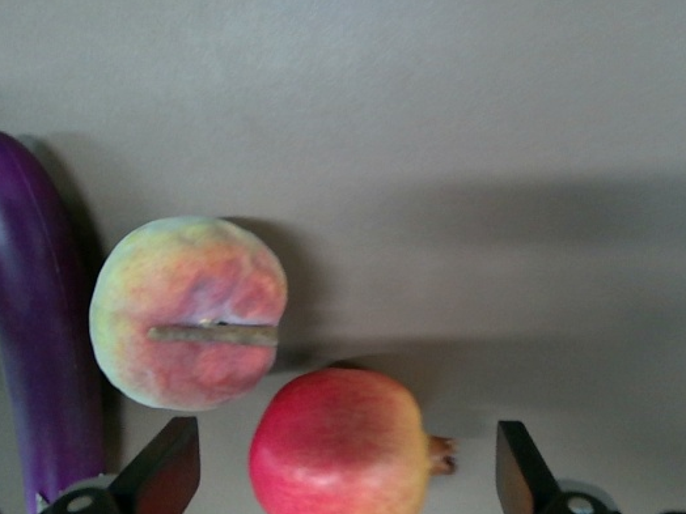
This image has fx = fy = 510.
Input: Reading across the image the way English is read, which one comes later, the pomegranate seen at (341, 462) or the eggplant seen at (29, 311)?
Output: the pomegranate
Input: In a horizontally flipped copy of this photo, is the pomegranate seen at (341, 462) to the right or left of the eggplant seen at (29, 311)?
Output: left
